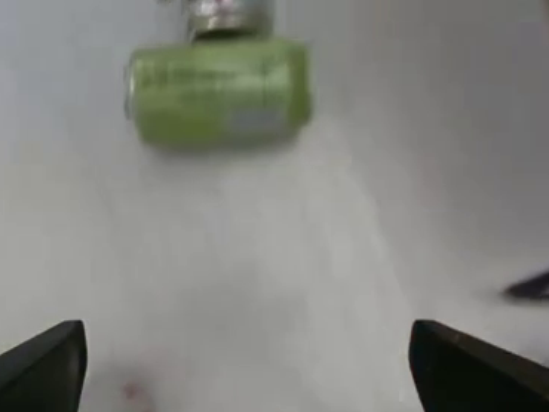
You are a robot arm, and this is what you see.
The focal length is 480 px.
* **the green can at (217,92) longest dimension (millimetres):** 118
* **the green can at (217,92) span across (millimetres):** 64
